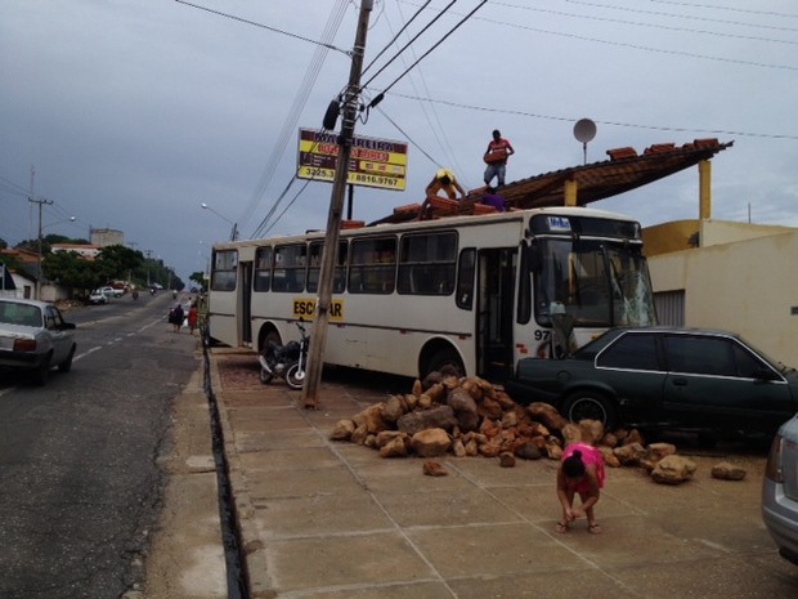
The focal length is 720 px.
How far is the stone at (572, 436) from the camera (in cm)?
798.2
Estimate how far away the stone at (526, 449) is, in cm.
812.5
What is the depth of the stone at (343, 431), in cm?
907.0
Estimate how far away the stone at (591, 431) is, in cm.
810.9
